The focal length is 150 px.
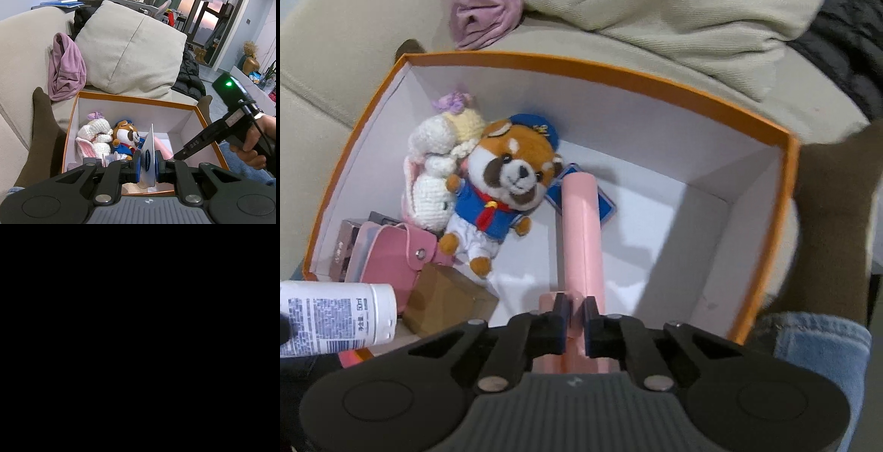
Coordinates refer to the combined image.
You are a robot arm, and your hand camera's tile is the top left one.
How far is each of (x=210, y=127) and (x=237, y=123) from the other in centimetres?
4.2

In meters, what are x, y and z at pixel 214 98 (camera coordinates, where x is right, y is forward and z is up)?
(0.995, 1.809, 0.186)

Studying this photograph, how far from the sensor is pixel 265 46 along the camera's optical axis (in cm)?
184.2

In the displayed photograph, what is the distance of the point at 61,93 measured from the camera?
1.470 ft

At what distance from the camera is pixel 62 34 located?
0.404 metres

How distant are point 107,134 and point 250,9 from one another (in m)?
3.229

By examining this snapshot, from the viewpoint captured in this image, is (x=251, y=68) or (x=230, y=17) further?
(x=230, y=17)

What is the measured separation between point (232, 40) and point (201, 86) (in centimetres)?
241.5

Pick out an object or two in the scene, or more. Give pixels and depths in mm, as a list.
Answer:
- white Vaseline tube (149, 159): 124 mm

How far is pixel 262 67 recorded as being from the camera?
6.348ft

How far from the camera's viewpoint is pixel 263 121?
16.7 cm

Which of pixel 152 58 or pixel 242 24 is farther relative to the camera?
pixel 242 24

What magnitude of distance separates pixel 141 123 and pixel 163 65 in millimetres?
269

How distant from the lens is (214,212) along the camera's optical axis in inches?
1.73

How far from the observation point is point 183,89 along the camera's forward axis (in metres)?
0.673

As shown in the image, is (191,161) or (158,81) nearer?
(191,161)

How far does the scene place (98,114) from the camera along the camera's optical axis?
1.128 ft

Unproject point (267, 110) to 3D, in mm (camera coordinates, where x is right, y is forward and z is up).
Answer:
(1917, 1654, 48)
